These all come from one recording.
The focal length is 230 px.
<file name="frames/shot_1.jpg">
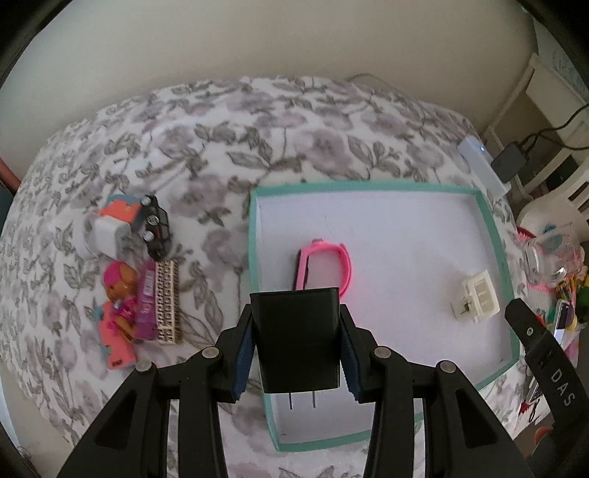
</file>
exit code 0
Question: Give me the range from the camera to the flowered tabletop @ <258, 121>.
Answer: Around 27.6 centimetres

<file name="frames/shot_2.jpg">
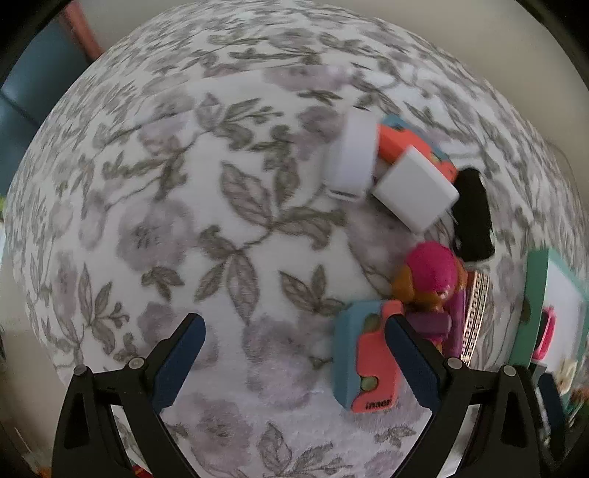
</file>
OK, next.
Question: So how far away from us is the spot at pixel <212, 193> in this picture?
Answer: Around 14.7 centimetres

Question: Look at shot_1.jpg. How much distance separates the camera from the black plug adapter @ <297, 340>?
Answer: Around 9.6 centimetres

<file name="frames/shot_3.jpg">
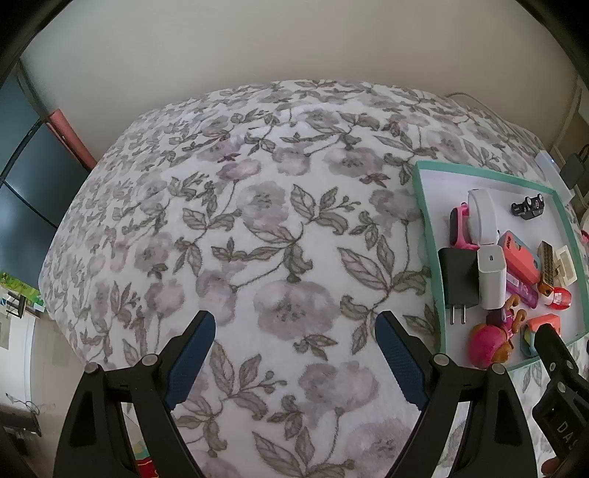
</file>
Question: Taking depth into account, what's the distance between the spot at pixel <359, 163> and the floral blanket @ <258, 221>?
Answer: Around 14.8 centimetres

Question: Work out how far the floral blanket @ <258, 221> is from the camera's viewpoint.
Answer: Around 25.4 centimetres

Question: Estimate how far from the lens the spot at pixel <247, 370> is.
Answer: Around 18.5 centimetres

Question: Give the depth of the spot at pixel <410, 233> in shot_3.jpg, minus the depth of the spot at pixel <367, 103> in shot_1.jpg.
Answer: -8.8 centimetres

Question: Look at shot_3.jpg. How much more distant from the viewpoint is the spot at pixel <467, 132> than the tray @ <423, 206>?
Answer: Around 6.6 centimetres

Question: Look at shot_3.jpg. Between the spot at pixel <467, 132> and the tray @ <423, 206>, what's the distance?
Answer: Around 24.8 centimetres

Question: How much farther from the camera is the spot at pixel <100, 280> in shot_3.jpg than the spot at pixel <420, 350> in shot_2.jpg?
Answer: 19.1 centimetres

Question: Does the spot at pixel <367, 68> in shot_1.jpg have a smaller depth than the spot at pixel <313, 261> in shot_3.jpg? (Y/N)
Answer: N

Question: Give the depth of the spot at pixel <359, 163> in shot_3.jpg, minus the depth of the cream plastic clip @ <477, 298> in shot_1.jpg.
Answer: 9.3 centimetres

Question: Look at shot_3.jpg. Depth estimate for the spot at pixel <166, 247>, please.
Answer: Around 26.3 centimetres

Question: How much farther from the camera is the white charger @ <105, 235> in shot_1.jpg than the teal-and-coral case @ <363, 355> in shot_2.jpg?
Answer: 6.9 centimetres

